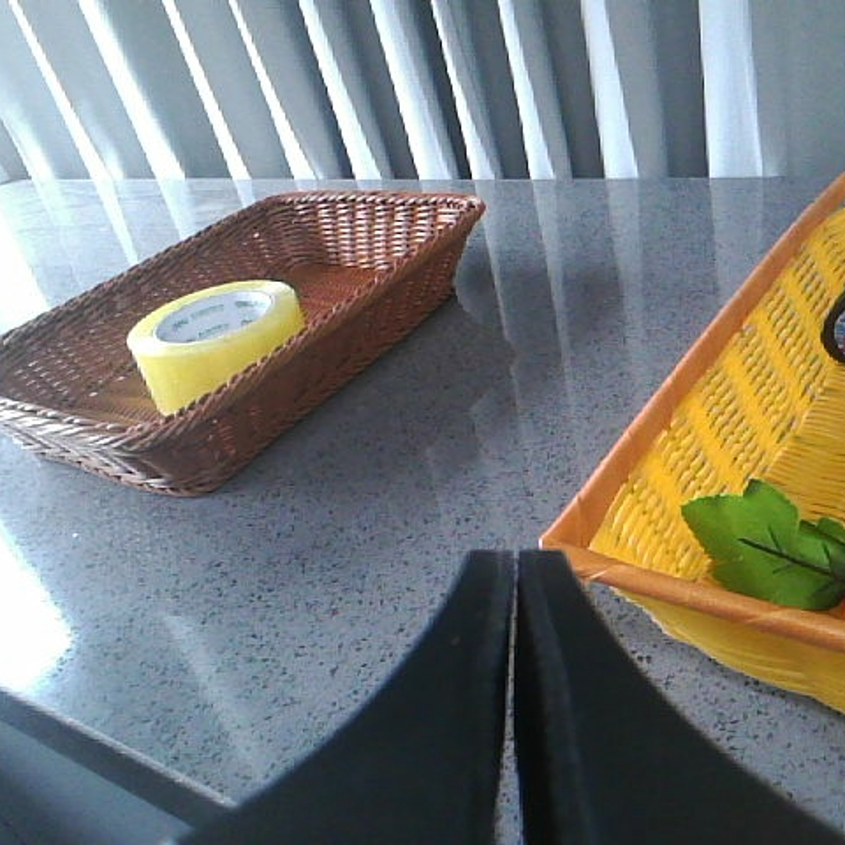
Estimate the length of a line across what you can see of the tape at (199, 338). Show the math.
Real size ≈ 11.3 cm
Edge pixels: (142, 374), (289, 287)
Size in pixels = √((289 - 142)² + (374 - 287)²) = 171 px
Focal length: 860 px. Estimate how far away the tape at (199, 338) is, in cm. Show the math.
Distance from the camera = focal length · real size / size in pixels = 860 · 11.3 / 171 = 56.8 cm
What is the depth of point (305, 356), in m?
0.54
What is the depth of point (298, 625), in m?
0.41
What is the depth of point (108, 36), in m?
1.10
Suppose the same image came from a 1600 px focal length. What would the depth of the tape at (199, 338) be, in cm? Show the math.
Distance from the camera = focal length · real size / size in pixels = 1600 · 11.3 / 171 = 105.7 cm
